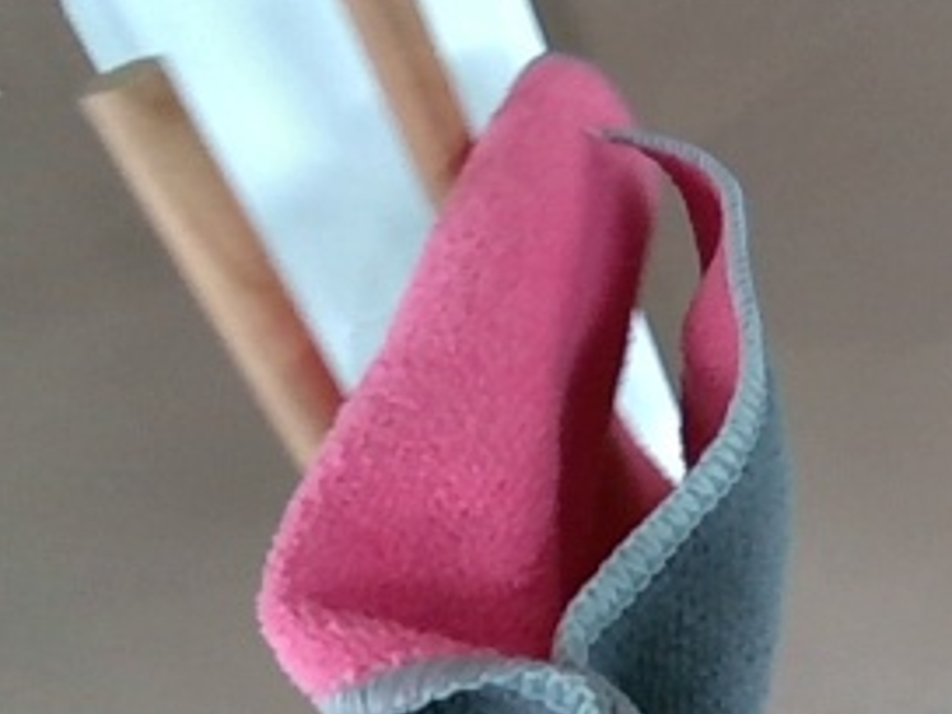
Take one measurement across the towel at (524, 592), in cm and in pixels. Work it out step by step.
True span ≈ 6.7 cm
Endpoints: (274, 543), (775, 642)
Span in pixels = √((775 - 274)² + (642 - 543)²) = 511 px
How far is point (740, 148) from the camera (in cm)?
38.6
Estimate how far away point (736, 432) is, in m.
0.176
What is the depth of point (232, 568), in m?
0.423
